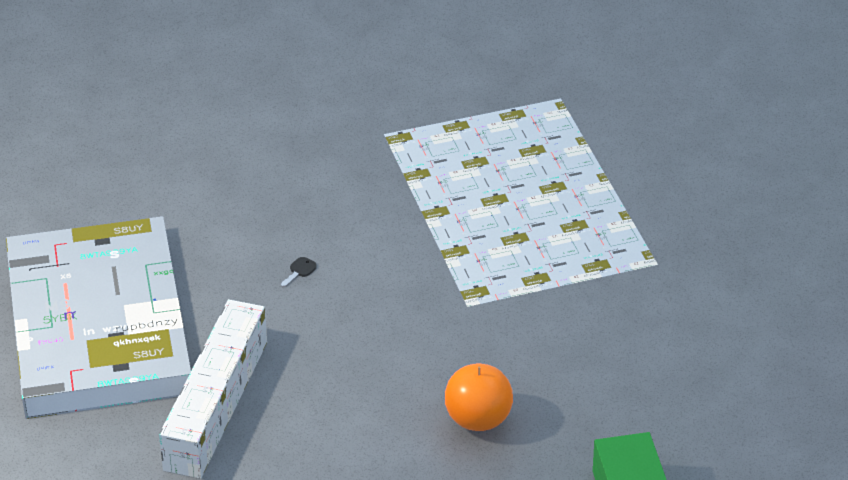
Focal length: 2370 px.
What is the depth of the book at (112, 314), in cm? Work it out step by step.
Actual size ≈ 16.4 cm
Edges: (15, 328), (178, 305)
Size in pixels = √((178 − 15)² + (328 − 305)²) = 165 px
Depth = focal length × actual size / size in pixels = 2370 × 16.4 / 165 = 235.6 cm
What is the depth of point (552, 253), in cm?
249.3
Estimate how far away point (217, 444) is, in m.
2.286
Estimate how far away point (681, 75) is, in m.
2.723
